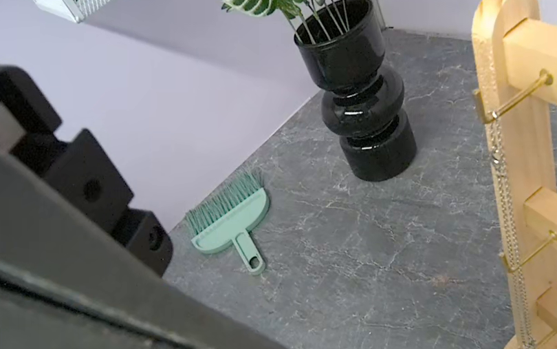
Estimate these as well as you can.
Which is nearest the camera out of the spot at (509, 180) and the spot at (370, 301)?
spot at (509, 180)
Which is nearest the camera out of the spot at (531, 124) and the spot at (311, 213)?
spot at (531, 124)
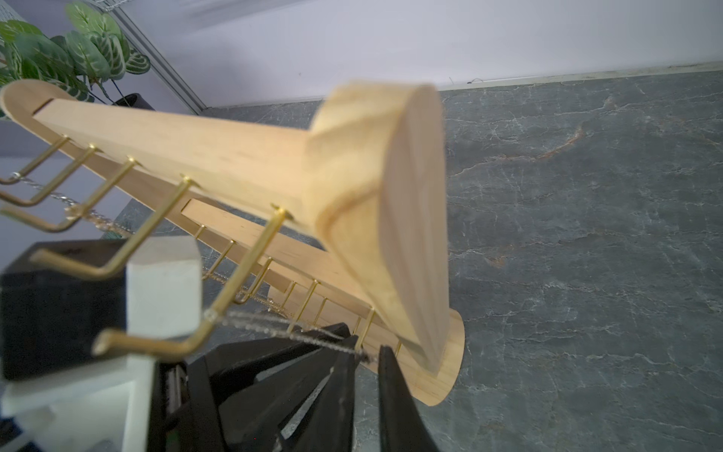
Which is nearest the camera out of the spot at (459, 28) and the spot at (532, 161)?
spot at (532, 161)
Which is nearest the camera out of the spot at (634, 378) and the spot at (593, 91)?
spot at (634, 378)
